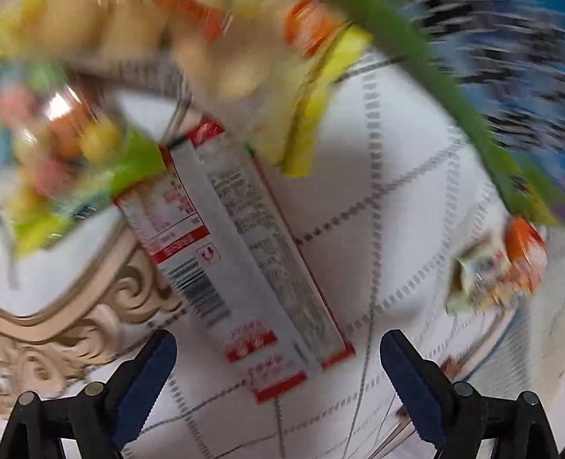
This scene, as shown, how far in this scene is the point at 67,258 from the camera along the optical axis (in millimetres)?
83

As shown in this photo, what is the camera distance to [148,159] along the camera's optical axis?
8.4cm

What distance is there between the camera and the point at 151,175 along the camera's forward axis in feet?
0.286

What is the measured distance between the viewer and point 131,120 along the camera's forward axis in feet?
0.260

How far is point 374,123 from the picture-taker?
11.7 cm

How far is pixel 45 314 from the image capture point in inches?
3.20

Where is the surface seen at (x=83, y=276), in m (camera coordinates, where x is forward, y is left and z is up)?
(0.087, 0.080, -0.017)

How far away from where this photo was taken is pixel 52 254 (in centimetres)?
8.0

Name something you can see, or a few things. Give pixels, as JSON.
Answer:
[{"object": "white checked tablecloth", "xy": [386, 202]}, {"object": "ornate beige tray", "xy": [35, 322]}, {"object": "yellow snack bag", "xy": [168, 29]}]

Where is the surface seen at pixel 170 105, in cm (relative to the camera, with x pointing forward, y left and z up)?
(8.3, 3.9, 4.4)

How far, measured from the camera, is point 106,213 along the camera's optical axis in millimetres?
86

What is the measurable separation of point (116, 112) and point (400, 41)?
0.407ft
